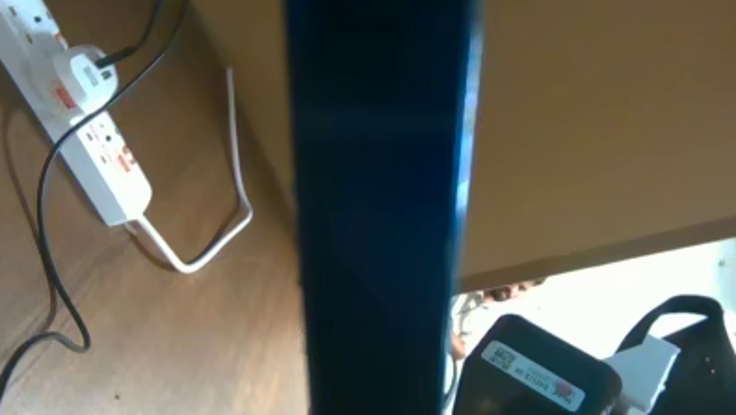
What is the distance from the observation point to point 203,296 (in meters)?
0.671

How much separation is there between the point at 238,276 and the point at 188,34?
0.335 m

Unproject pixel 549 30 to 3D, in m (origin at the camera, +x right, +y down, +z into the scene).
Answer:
(0.245, -0.237, 0.813)

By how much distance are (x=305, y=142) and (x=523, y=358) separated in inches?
5.81

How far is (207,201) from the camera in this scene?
0.744 m

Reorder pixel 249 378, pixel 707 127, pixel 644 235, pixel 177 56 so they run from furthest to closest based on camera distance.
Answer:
pixel 644 235, pixel 707 127, pixel 177 56, pixel 249 378

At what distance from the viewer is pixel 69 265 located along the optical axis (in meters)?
0.496

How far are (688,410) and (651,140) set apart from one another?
0.721 m

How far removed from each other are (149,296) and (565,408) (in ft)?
1.621

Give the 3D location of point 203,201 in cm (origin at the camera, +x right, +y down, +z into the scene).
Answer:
(-19.7, -0.6, 73.4)

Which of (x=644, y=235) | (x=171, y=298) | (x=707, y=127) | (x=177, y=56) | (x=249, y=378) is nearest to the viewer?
(x=171, y=298)

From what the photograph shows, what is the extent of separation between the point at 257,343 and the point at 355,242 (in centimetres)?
73.9

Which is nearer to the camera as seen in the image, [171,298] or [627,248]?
[171,298]

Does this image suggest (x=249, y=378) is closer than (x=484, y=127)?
Yes

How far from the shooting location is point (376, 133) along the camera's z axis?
48 mm

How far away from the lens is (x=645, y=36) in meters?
0.801

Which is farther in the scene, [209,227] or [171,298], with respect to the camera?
[209,227]

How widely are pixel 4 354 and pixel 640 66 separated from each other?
79.8 cm

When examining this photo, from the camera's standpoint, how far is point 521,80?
0.850m

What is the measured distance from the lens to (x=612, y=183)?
0.908 m

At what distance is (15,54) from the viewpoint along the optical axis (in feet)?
1.608

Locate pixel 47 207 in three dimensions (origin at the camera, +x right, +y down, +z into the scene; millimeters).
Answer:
(-257, 1, 493)

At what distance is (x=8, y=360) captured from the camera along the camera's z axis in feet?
1.360
